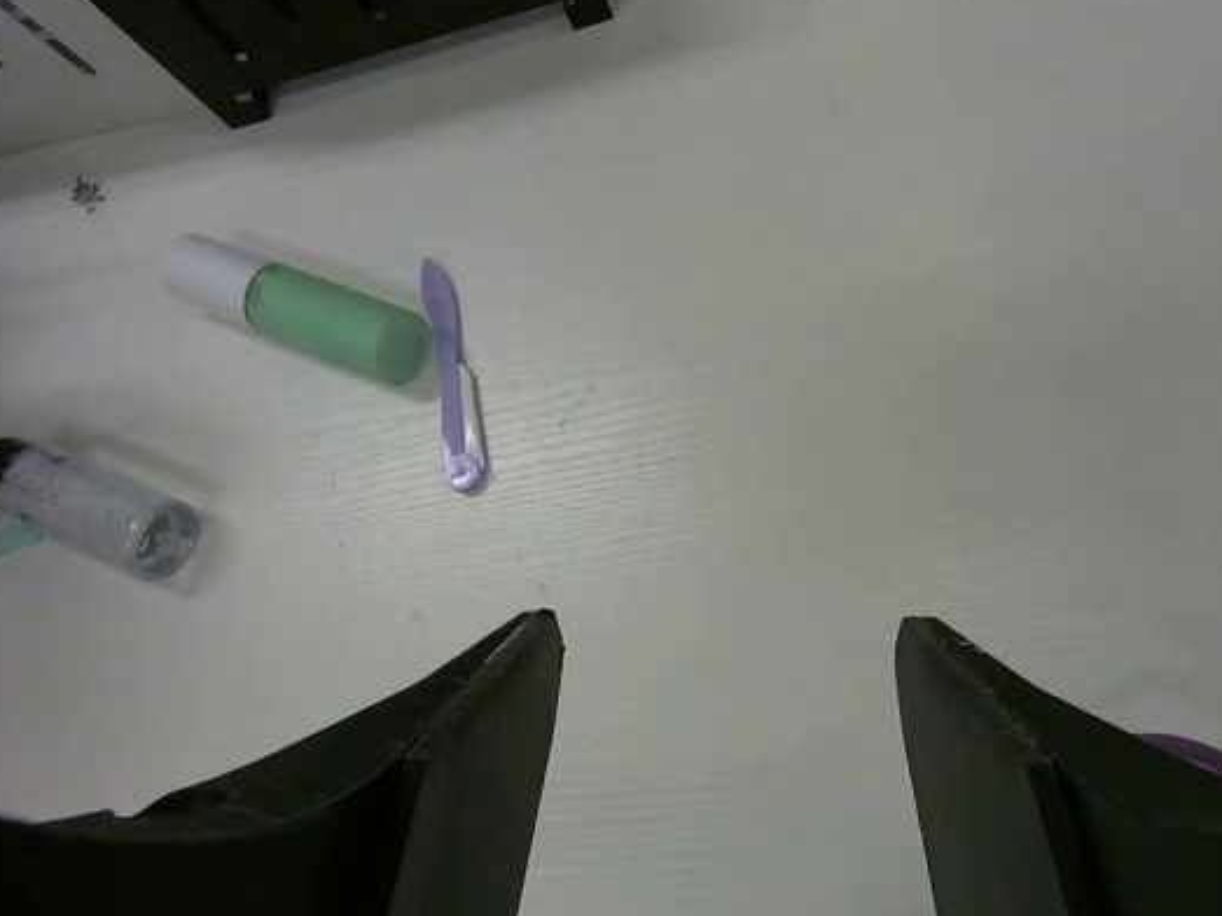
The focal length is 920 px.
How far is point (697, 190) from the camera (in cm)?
38.4
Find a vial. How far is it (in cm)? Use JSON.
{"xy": [106, 515], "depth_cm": 36.2}
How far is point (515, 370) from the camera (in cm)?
38.0
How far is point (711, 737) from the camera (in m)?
0.339
